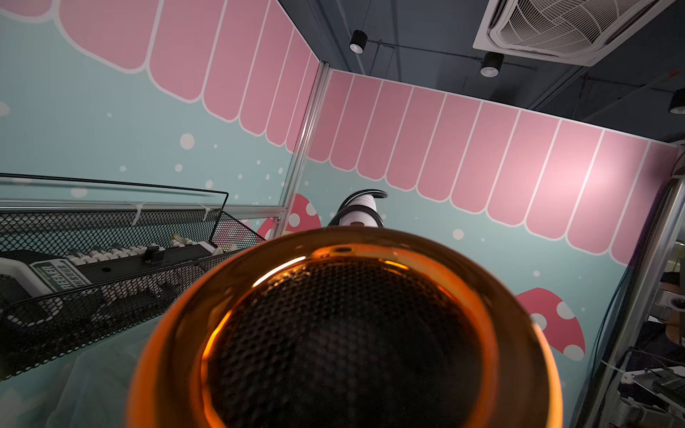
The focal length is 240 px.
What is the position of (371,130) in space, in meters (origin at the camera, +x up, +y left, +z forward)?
(0.247, -0.086, 0.812)

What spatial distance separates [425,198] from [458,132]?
0.691ft

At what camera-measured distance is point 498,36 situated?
1.993m

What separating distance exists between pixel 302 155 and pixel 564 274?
85.9cm

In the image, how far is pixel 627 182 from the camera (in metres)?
0.619

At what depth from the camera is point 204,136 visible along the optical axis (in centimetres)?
52.8

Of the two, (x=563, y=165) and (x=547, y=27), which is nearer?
(x=563, y=165)

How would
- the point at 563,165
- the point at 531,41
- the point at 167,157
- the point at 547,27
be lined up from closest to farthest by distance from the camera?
the point at 167,157 < the point at 563,165 < the point at 547,27 < the point at 531,41

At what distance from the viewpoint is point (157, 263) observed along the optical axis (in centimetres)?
36.9

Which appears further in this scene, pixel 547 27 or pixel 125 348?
pixel 547 27

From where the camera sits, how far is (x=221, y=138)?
56.8cm

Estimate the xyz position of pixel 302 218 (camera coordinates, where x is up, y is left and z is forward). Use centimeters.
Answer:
(-3.5, 15.8, 87.8)

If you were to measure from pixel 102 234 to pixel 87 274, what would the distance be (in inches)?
3.89

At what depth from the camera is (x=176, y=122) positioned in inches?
18.18

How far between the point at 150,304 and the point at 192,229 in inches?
8.90

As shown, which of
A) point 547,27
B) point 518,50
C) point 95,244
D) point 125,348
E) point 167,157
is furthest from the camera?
point 518,50

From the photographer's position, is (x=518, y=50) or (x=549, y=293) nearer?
(x=549, y=293)

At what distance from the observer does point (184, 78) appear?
1.490 feet

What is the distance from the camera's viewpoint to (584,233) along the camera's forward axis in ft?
2.110

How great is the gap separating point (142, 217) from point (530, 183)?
917 millimetres

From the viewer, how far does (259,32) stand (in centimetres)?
57.7

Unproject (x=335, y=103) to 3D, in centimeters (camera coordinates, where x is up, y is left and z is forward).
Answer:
(34.7, 3.8, 85.1)

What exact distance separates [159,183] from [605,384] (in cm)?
113.5
